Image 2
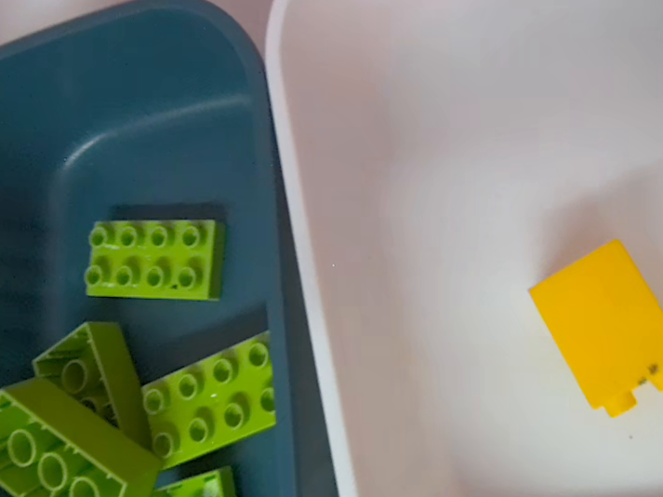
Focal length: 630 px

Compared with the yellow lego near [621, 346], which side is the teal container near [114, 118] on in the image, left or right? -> left
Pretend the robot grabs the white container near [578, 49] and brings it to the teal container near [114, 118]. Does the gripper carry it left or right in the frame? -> left
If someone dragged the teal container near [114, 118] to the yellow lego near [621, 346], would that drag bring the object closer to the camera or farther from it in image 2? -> closer
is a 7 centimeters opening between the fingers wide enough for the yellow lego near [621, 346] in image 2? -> yep
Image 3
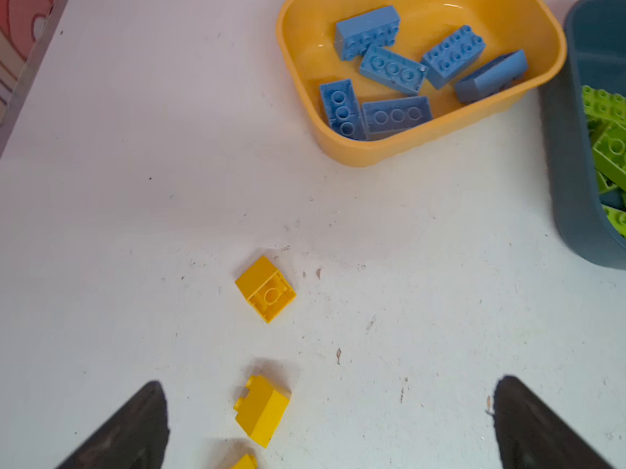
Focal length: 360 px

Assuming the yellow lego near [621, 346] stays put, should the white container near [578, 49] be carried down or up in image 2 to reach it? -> down
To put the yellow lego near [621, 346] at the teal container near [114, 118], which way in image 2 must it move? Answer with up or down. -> up
